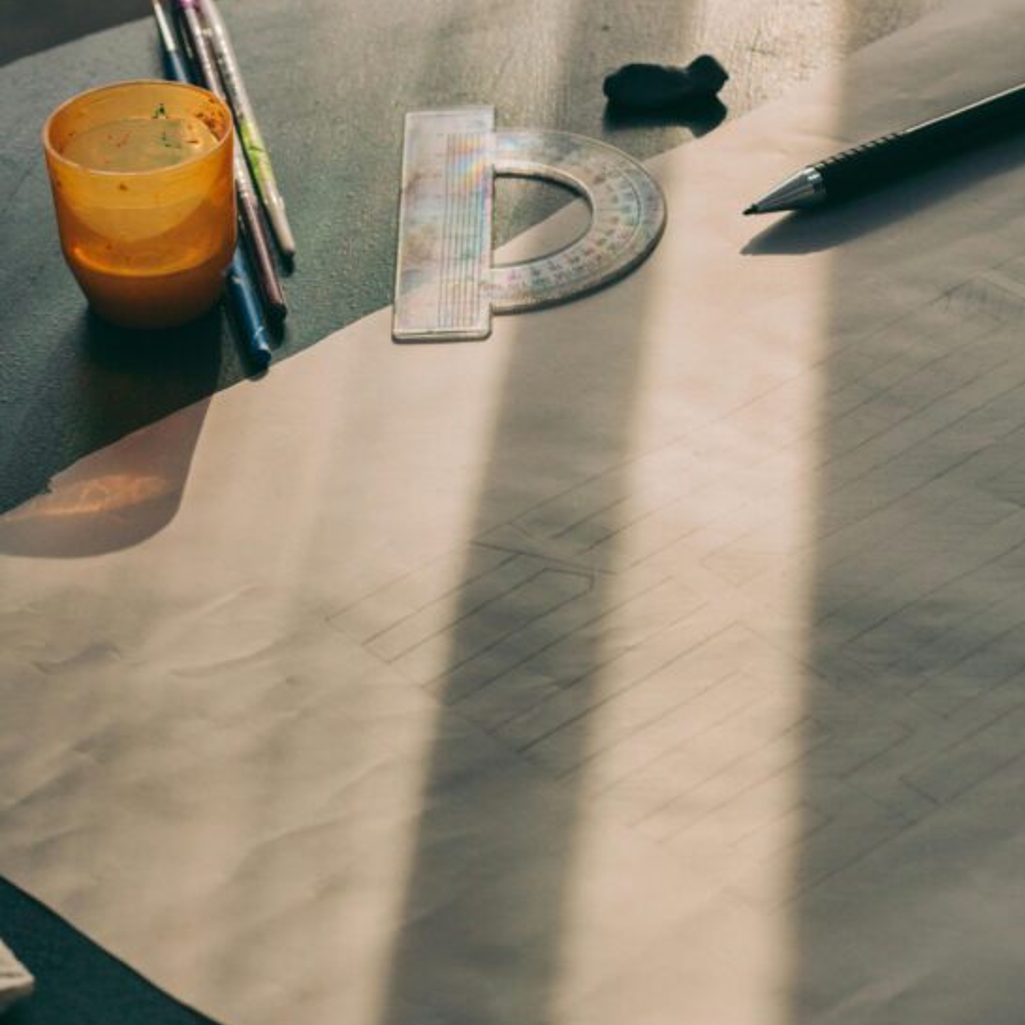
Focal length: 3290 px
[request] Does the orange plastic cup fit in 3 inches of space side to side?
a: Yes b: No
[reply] a
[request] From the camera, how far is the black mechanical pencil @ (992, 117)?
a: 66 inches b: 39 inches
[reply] b
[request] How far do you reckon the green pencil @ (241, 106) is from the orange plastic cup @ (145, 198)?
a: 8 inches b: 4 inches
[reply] b
